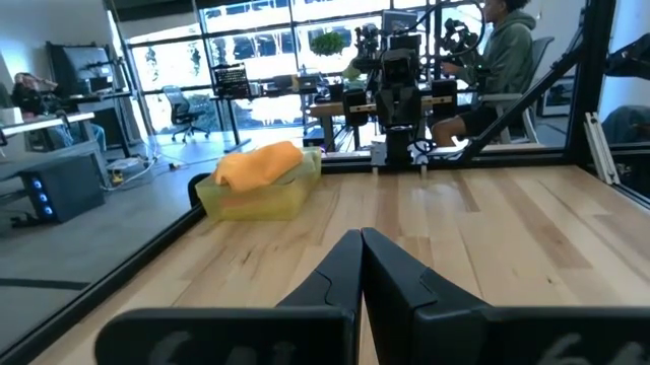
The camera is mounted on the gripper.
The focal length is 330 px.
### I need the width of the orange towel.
6.8 centimetres

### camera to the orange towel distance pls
56.4 centimetres

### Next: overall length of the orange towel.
15.3 centimetres

